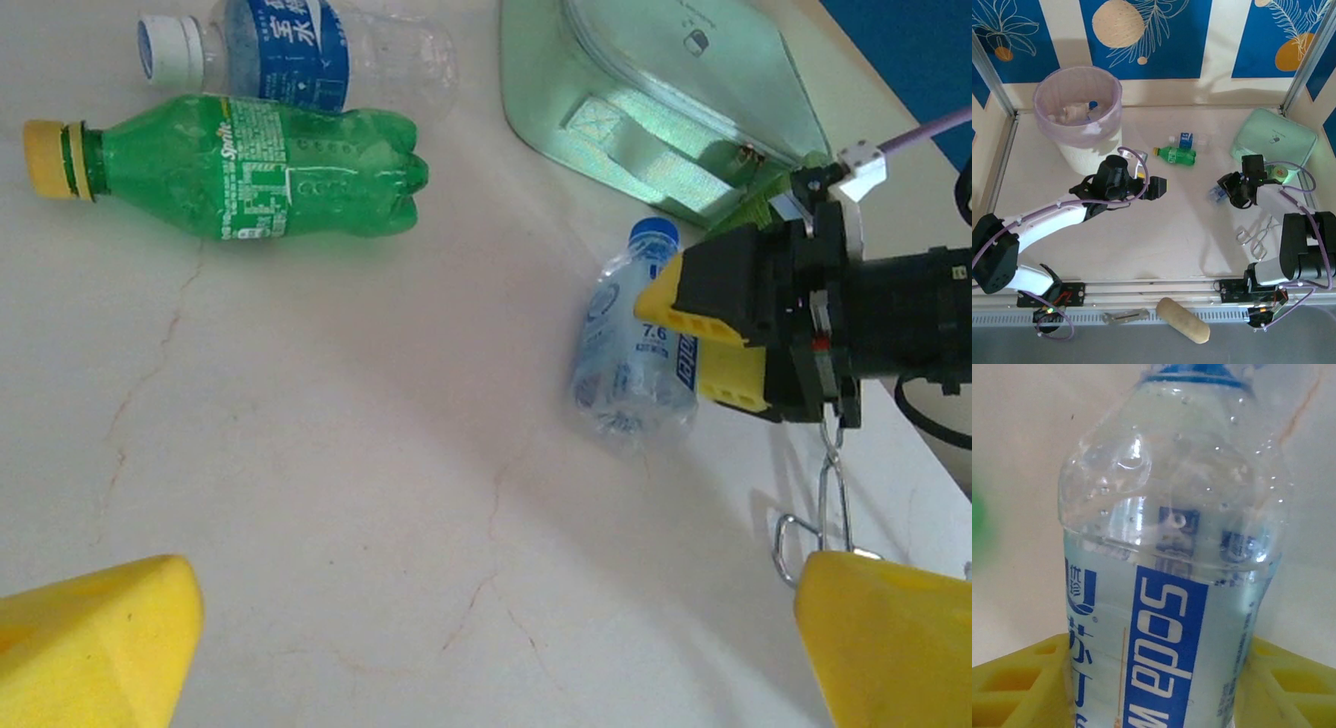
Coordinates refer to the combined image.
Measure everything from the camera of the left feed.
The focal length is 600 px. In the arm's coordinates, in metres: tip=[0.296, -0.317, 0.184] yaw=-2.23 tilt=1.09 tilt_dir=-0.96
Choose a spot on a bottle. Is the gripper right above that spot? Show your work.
Bottle: at (631, 342)
Spot straight below the gripper: (276, 671)
Gap right in the picture ≈ 0.143 m
Gap up in the picture ≈ 0.156 m
Picture right, in the arm's axes = (cos(yaw), sin(yaw)) = (cos(-2.23), sin(-2.23)) = (-0.612, -0.790)
Picture up, in the arm's axes = (-sin(yaw), cos(yaw)) = (0.790, -0.612)
Move = gap right * picture right + gap up * picture up = 0.143 * (-0.612, -0.790) + 0.156 * (0.790, -0.612) = (0.036, -0.208) m
New position = tip + move = (0.296, -0.317) + (0.036, -0.208) = (0.332, -0.525) m
Length of the move = sqrt(0.036^2 + (-0.208)^2) = 0.211 m
Lined up (within 0.02 m)? 0.211 >= 0.02, so no
